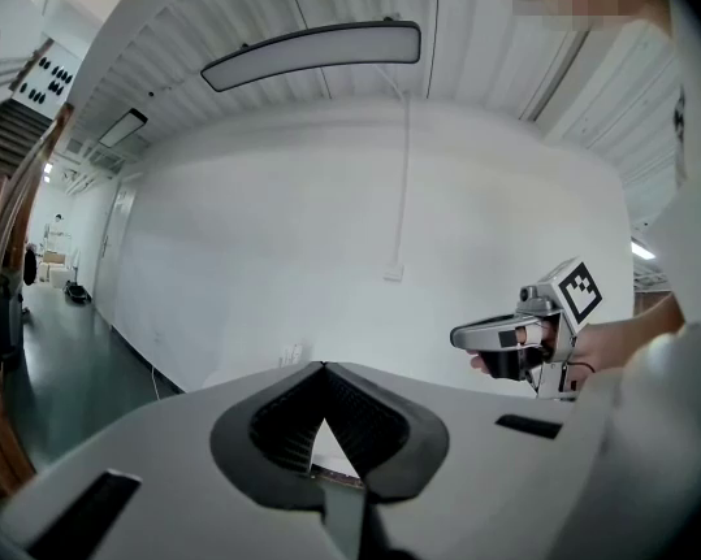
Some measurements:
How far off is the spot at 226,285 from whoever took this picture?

1.169m

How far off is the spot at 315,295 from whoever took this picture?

1.075m

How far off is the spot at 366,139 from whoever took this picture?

1.105m

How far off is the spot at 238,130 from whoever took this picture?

1.290m

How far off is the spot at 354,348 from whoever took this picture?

1.022m

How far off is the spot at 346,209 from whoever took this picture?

1.087m

